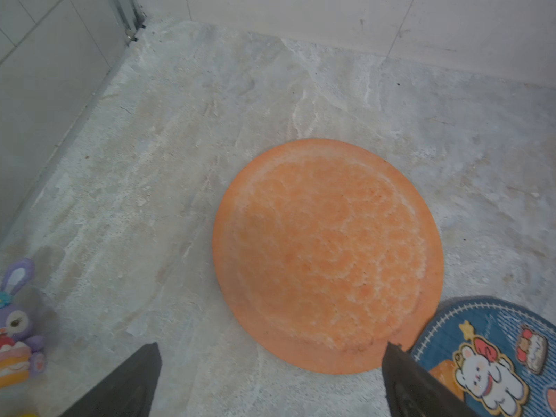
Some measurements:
**What's the camera's distance to the plain orange coaster @ (325, 253)? Reply in plain English.**
The camera is 20.4 cm from the plain orange coaster @ (325, 253).

**camera to pixel (171, 276) distance pls
Reply in plain English.**
19.7 cm.

**Report the depth value at pixel (539, 148). Reply in plain English.**
I'd say 27.0 cm.

**Need the closer of pixel (77, 202) and pixel (353, 32) to the camera. Reply in plain English.**
Pixel (77, 202).

**Camera-to-pixel (486, 82) range? Reply in plain English.**
About 31.2 cm.

